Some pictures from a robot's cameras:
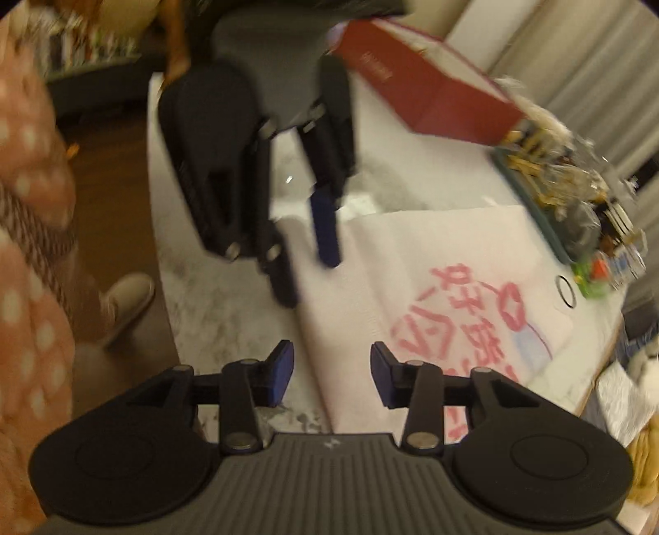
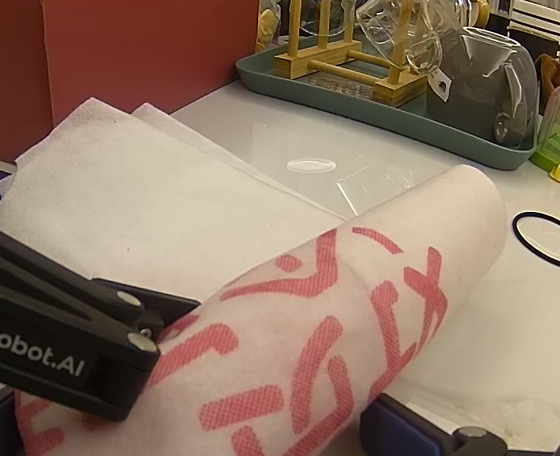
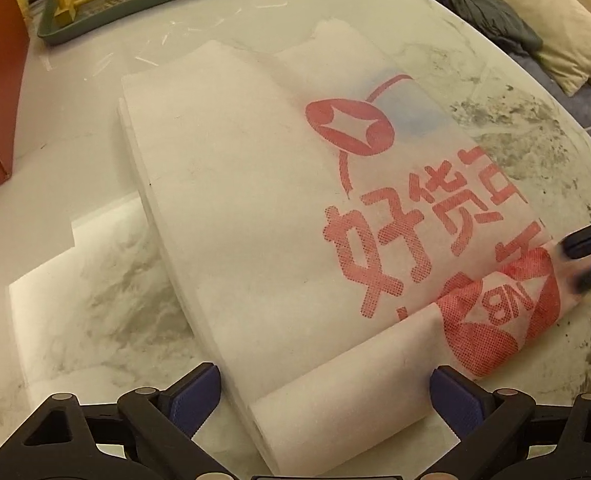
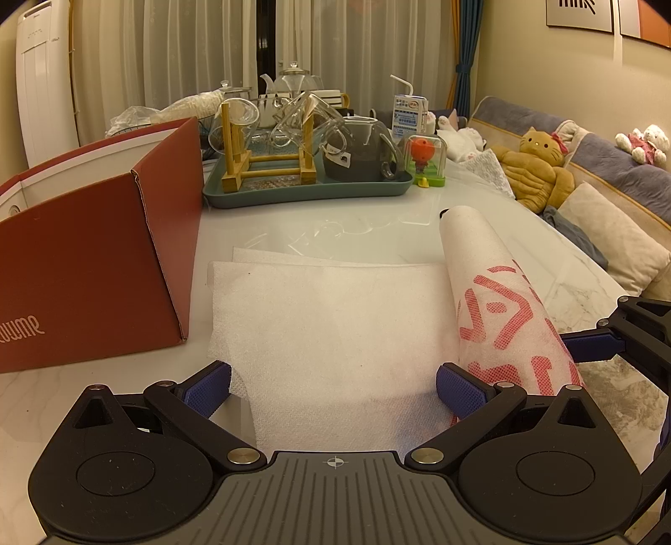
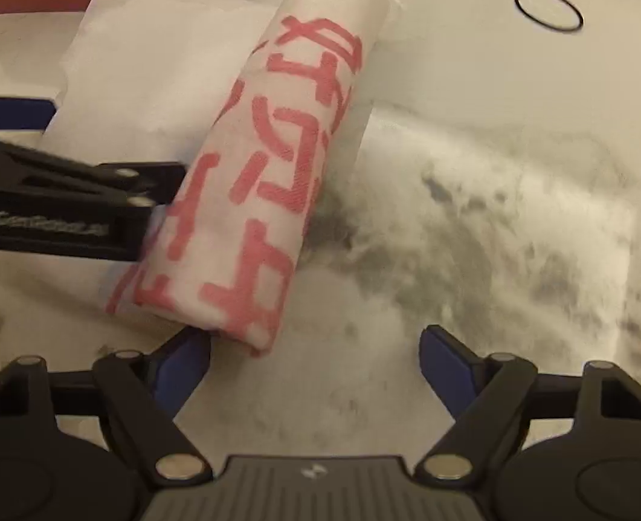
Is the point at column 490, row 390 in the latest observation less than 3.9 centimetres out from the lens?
No
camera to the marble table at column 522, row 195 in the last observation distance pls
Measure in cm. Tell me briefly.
Depth: 18.9 centimetres.
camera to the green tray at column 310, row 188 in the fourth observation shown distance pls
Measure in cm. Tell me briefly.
31.6 centimetres or so.
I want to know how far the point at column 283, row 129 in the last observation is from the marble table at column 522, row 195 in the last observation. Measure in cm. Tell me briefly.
Straight line: 11.4 centimetres.
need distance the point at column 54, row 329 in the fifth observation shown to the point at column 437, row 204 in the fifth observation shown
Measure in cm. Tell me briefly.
Estimated: 17.5 centimetres.
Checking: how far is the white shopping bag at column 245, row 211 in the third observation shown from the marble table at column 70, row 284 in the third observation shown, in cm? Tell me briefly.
Looks like 9.9 centimetres.
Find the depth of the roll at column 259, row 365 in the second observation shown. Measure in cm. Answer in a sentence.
The roll at column 259, row 365 in the second observation shown sits about 11.4 centimetres away.
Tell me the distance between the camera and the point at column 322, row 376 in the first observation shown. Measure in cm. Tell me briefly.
Maybe 19.1 centimetres.
